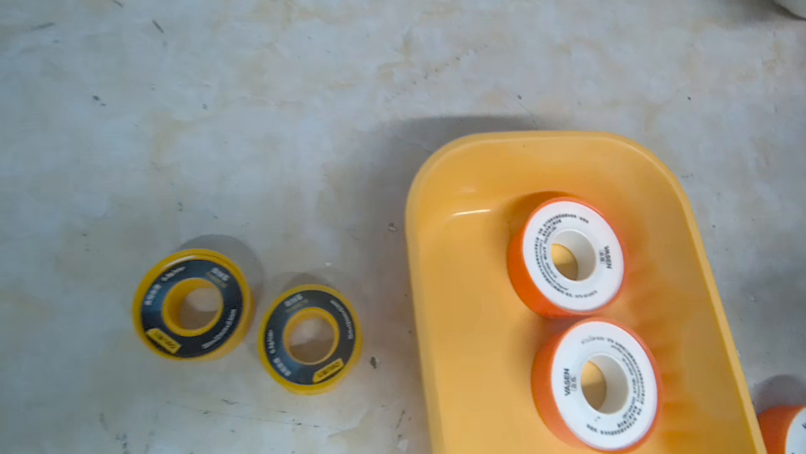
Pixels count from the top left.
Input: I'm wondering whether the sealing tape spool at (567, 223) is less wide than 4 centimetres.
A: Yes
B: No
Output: B
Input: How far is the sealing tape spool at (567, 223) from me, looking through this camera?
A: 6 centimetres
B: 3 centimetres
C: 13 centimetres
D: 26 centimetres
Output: D
